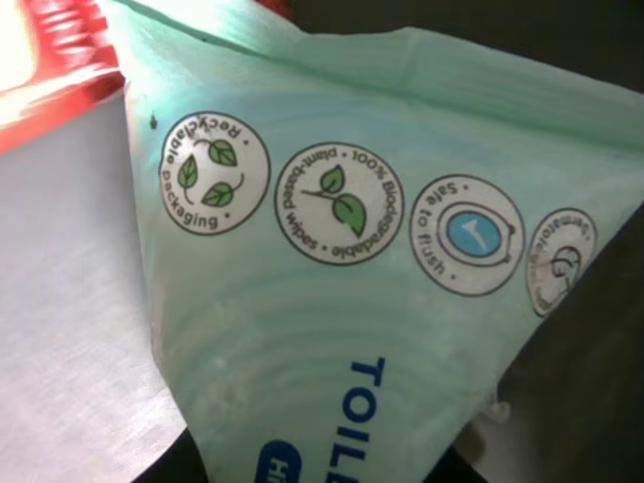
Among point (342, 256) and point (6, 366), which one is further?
point (6, 366)

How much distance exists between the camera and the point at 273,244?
74 mm

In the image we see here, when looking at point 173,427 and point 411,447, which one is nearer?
point 411,447

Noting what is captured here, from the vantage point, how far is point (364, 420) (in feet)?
0.224

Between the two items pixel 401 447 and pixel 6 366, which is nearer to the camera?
pixel 401 447

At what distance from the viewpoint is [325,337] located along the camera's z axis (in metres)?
0.071

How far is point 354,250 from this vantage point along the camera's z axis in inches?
2.86

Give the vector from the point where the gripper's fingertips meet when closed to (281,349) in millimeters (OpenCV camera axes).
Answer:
(-1, -16, -24)

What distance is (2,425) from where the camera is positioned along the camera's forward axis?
5.35 inches

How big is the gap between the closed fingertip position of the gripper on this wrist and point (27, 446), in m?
0.107

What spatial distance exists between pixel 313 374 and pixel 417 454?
19mm

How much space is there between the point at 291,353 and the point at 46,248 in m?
0.094

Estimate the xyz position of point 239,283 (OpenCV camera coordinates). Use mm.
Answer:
(-14, 7, 74)

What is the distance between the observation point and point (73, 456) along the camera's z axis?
0.140m

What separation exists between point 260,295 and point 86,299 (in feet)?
0.272

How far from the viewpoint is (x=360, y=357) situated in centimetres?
7.0

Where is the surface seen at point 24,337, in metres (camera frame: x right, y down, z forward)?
(-0.092, 0.030, 0.130)

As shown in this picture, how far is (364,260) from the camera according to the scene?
0.238 feet

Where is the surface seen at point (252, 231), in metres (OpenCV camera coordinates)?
(-0.012, -0.002, 0.074)

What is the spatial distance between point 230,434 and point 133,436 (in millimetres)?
91

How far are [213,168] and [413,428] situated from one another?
0.179 ft

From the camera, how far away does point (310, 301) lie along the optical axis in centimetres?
7.2

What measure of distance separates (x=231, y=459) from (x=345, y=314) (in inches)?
1.20

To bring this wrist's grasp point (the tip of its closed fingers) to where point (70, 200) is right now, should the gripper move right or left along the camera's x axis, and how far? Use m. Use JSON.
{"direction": "left", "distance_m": 0.066}

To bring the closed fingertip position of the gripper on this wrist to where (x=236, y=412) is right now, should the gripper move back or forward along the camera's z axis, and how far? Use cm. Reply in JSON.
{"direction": "back", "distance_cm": 2.5}
